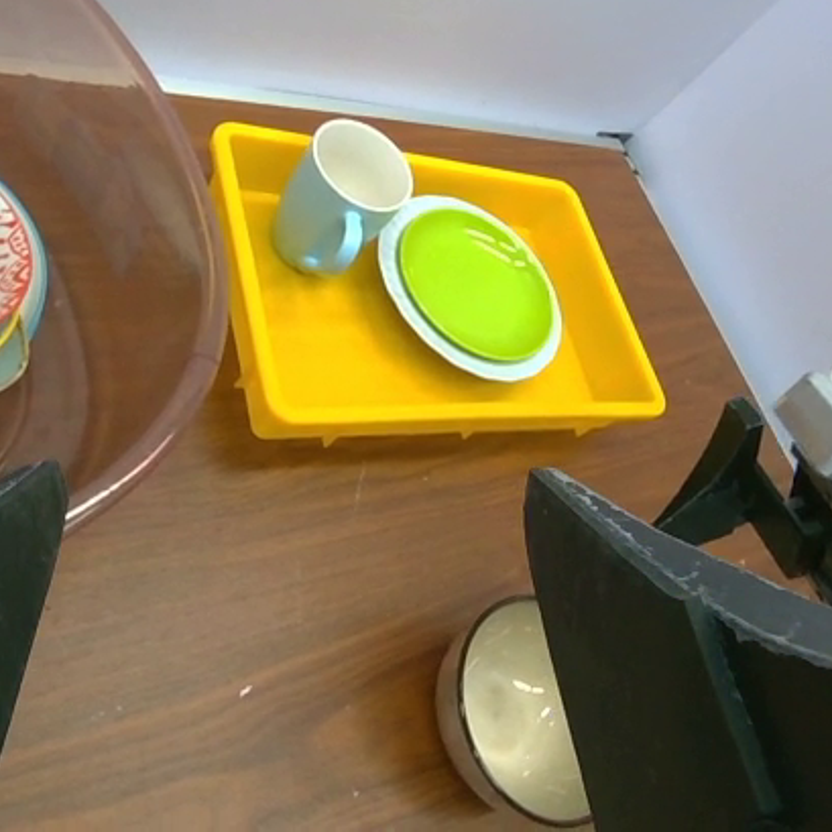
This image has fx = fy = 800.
Q: Quick one: the lime-green plate or the mug at (350, 182), which is farther out from the camera? Use a full sentence.
A: When the mug at (350, 182) and the lime-green plate are compared by camera distance, the farther is the lime-green plate.
Q: Tell me the distance from the viewpoint to the yellow tray. Use a full sentence.
A: The camera's distance to the yellow tray comes out to 23.8 inches.
Q: Does the mug at (350, 182) measure less than 6 inches from side to side? Answer yes or no.
A: yes
Q: Could you tell me how long the mug at (350, 182) is in the real world? Use a full sentence.
A: The longest visible dimension of the mug at (350, 182) is 4.7 inches.
